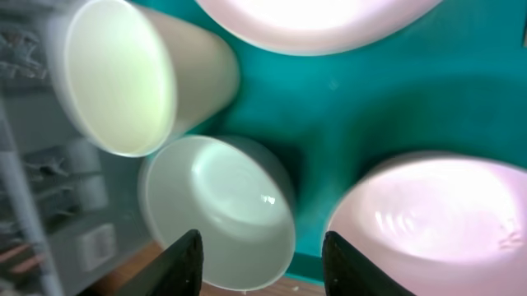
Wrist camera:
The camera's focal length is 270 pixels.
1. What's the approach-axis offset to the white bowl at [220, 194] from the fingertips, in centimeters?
12cm
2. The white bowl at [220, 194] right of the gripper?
no
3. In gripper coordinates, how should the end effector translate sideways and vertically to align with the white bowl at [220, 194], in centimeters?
left by 4cm, down by 6cm
